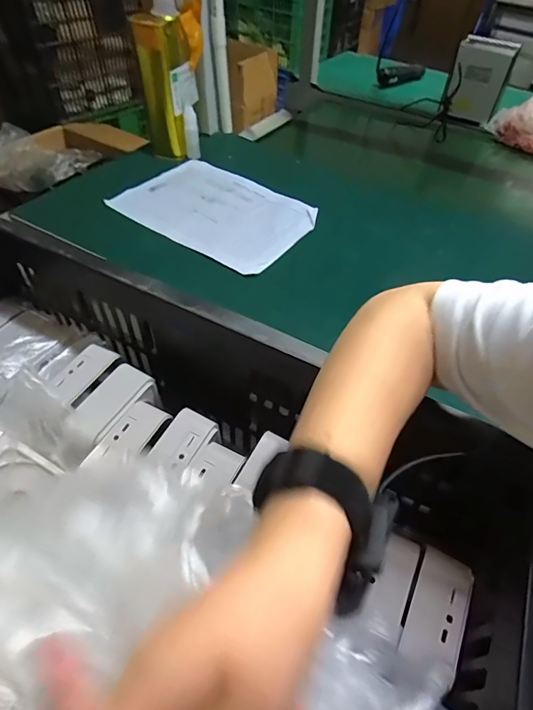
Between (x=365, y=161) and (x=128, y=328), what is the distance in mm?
690

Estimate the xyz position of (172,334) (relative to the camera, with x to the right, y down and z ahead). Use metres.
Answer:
(-0.098, -0.021, 0.442)

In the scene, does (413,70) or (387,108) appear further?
(413,70)

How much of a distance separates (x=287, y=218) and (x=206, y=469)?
1.416 ft

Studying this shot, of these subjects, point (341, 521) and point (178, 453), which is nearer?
point (341, 521)

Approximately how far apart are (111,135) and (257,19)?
43.89 inches

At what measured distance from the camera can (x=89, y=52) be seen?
1545mm

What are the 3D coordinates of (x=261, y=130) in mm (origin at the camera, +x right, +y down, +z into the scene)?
(-10, -579, 1063)

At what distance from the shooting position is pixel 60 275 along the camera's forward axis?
462 millimetres

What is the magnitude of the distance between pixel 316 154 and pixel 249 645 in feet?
3.261

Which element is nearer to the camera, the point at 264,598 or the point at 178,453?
the point at 264,598

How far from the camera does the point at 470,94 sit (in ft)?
3.006

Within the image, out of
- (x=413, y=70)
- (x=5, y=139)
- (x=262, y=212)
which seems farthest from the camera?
(x=5, y=139)

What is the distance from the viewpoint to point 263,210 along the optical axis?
671 mm

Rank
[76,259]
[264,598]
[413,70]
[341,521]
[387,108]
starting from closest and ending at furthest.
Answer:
[264,598], [341,521], [76,259], [387,108], [413,70]

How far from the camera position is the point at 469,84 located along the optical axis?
0.901m

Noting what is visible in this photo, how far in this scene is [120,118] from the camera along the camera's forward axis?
5.378ft

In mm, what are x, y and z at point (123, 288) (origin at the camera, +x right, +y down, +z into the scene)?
(-143, -66, 425)

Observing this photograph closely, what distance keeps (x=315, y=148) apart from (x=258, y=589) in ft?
3.224

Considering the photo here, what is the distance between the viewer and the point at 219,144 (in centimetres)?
80.7

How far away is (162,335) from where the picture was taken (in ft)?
1.487

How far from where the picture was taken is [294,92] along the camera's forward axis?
1127mm

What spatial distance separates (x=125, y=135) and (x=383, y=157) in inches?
47.00
